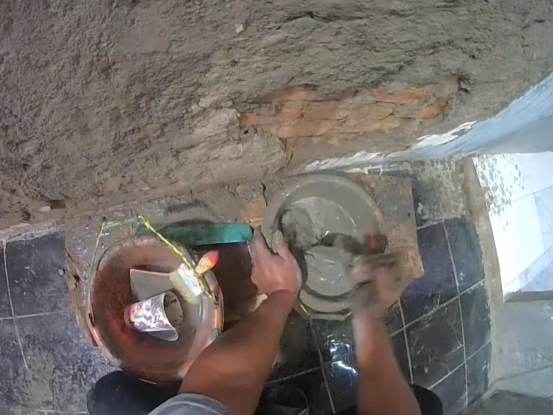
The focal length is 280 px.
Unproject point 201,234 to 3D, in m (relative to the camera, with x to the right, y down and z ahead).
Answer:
(-0.180, 0.064, 0.659)

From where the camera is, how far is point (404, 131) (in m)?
0.66

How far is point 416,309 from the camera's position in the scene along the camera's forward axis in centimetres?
81.7

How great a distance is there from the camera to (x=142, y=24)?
202mm

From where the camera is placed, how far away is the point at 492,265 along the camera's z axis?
0.91 m

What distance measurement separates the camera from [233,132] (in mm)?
494

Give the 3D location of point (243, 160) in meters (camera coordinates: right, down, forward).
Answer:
(-0.073, -0.103, 0.610)

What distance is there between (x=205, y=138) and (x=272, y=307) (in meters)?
0.32

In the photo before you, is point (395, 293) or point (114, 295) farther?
point (114, 295)

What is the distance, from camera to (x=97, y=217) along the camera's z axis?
0.66 metres

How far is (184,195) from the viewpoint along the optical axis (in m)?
0.72

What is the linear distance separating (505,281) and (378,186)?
763 millimetres

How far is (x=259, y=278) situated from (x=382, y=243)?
29.4cm

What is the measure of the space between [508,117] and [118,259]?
1084mm

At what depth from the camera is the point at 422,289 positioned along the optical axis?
843 mm

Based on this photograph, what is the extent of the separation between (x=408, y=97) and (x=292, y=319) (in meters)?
0.61

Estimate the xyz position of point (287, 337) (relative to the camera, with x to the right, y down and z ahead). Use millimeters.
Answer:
(24, 350, 702)

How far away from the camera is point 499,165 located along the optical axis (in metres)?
1.02

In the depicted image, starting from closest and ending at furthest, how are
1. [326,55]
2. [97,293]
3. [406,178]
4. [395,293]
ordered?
[326,55], [395,293], [97,293], [406,178]

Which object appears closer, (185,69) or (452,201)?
(185,69)

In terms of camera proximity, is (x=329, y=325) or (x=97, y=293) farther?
(x=329, y=325)

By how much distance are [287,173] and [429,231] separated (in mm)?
590

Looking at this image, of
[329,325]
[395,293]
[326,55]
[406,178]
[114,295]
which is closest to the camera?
[326,55]
